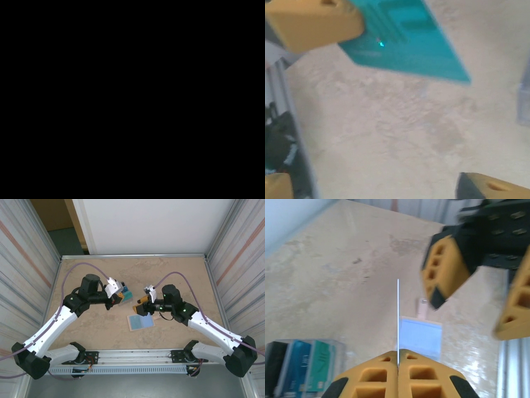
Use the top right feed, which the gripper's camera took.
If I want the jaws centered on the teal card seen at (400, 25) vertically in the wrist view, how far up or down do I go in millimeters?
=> Up by 47 mm
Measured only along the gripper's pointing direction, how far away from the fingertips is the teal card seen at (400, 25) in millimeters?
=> About 34 mm
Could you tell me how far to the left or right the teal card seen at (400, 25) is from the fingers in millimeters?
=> Right by 9 mm
